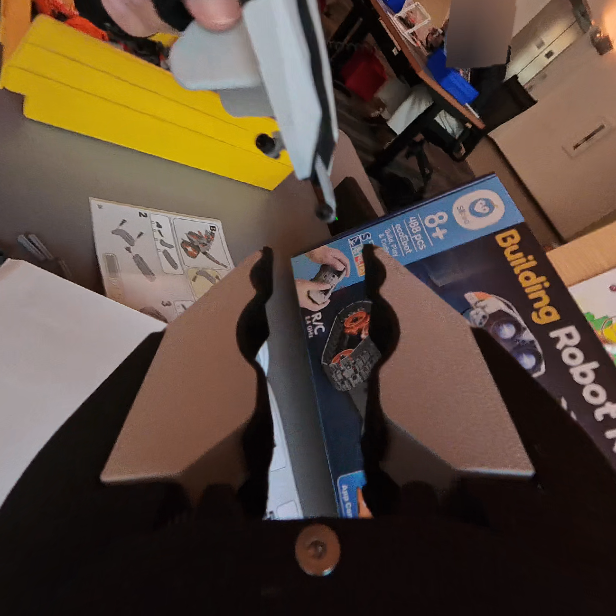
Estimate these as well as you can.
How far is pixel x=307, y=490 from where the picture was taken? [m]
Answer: 0.322
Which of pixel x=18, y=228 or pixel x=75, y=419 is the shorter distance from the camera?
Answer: pixel x=75, y=419
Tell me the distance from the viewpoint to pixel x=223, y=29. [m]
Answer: 0.148
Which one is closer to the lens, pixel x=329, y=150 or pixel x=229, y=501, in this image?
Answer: pixel x=229, y=501
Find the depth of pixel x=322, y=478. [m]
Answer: 0.337
